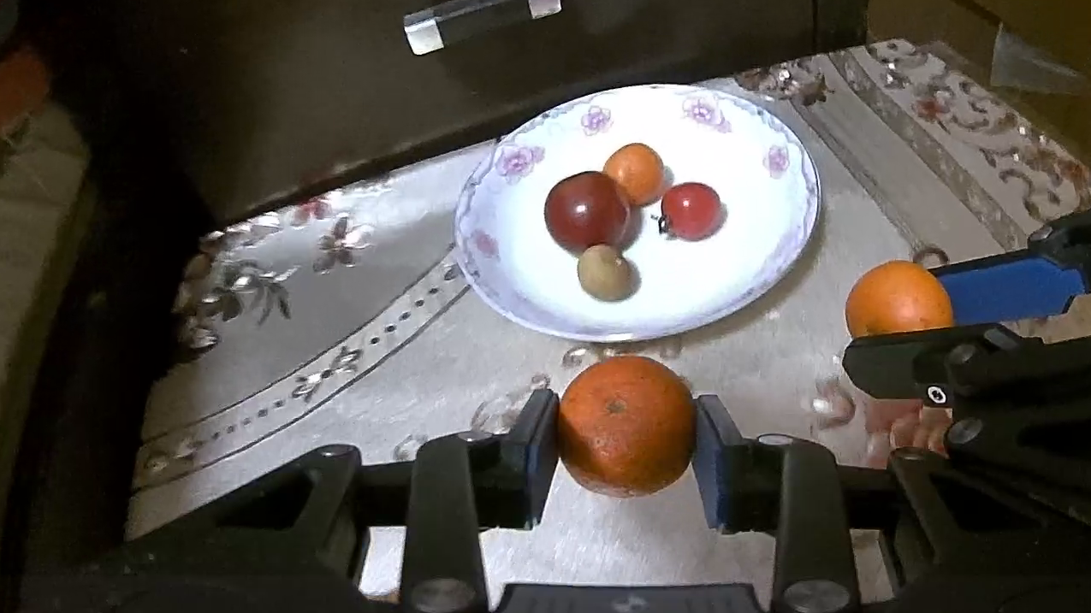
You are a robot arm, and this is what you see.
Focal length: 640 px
Relative to the camera, the dark tomato at [586, 208] sits at a depth of 29.6 centimeters.
A grasp on the dark tomato at [586, 208] requires a jaw opening of about 4.1 centimeters.
